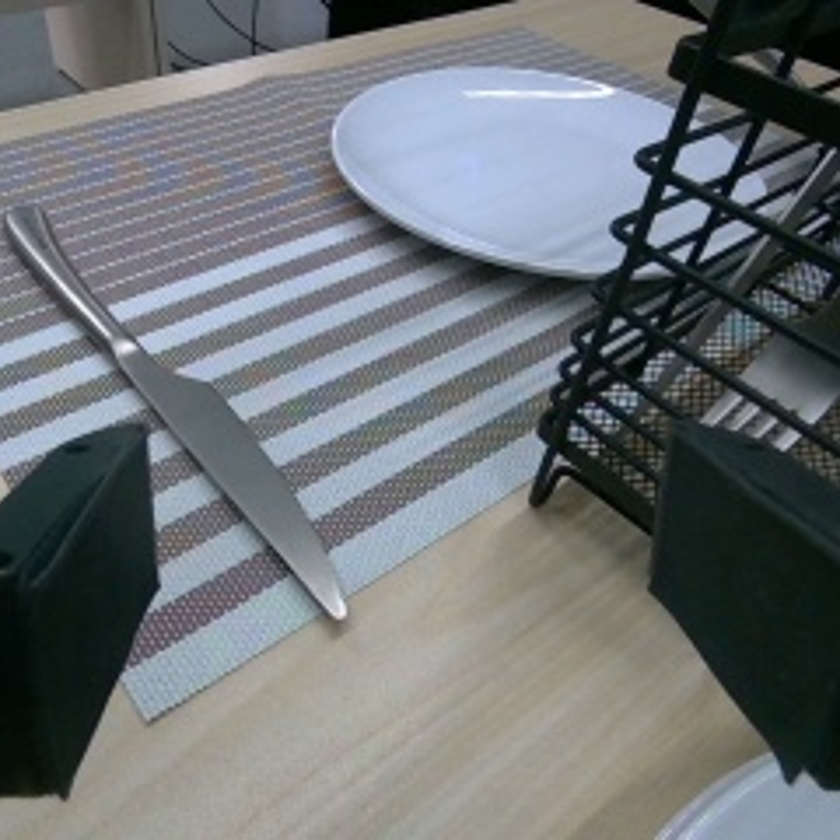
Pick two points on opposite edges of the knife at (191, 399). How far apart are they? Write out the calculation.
Real size ~ 1.9 cm
Opposite edges: (166, 422), (208, 385)
Size in the image = sqrt((208 - 166)**2 + (422 - 385)**2) = 56 px
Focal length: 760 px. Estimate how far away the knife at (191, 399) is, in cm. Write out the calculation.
Distance = focal length * real size / size in the image = 760 * 1.9 / 56 = 25.8 cm
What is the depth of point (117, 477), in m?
0.087
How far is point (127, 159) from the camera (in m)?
0.365
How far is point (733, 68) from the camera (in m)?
0.132
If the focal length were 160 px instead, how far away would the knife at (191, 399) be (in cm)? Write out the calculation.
Distance = focal length * real size / size in the image = 160 * 1.9 / 56 = 5.4 cm
